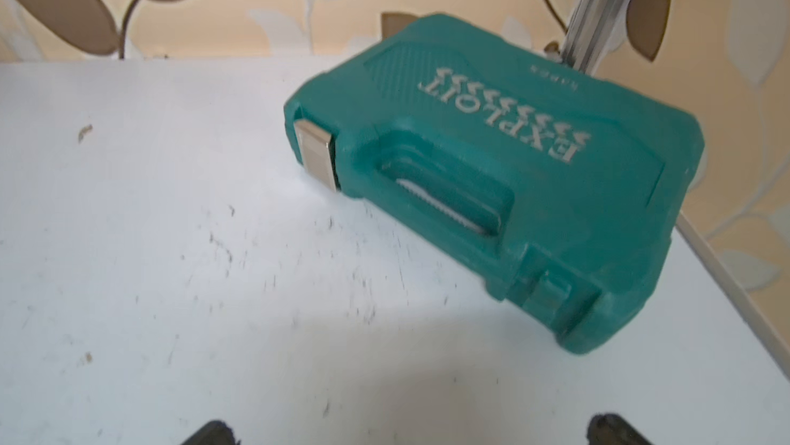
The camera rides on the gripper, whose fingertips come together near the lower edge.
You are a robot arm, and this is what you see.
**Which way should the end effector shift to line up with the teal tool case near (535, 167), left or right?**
Confirmed: right.

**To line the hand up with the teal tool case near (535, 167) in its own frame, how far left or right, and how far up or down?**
It's 0.077 meters right and 0.027 meters up.

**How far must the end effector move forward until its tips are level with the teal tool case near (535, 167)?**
0.148 meters forward.

